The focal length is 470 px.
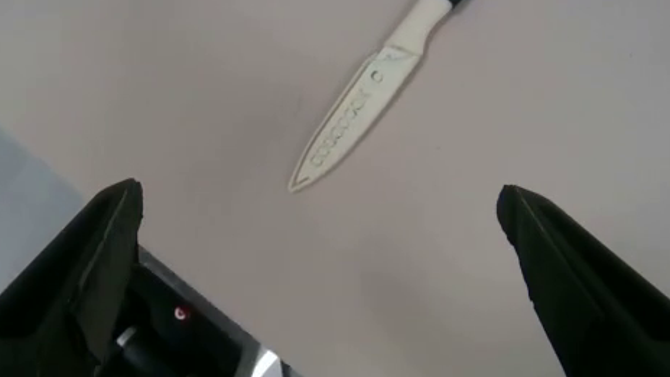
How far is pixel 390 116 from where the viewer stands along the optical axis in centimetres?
30.9

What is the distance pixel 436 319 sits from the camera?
279mm

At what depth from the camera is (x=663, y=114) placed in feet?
0.986

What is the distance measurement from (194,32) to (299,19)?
0.245ft

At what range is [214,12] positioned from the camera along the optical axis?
0.332 m

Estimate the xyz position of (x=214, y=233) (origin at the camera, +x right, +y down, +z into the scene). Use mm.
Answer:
(-77, 29, 297)

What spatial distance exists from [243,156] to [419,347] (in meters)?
0.160

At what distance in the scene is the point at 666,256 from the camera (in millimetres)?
282

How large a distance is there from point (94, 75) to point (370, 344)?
0.862 ft

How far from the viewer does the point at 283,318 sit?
0.931ft

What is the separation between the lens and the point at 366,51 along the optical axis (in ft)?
1.047

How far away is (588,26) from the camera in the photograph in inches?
12.43

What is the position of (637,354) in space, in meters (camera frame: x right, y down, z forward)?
(0.048, 0.027, 0.079)

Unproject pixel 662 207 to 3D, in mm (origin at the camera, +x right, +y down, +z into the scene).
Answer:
(186, 11, 288)

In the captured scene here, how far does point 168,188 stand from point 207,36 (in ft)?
0.361

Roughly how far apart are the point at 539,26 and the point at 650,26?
0.211ft

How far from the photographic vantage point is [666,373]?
0.074 m

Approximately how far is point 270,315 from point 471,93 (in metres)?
0.187
